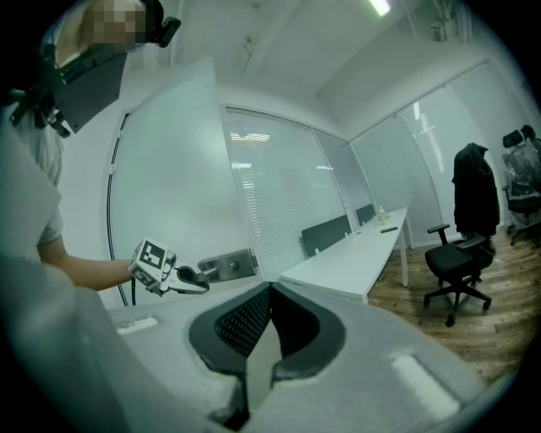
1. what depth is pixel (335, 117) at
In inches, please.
about 83.2 inches
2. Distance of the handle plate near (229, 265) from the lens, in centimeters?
about 31.5 centimeters
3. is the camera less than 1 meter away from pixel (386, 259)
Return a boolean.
true
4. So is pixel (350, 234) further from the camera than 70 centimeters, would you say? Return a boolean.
true
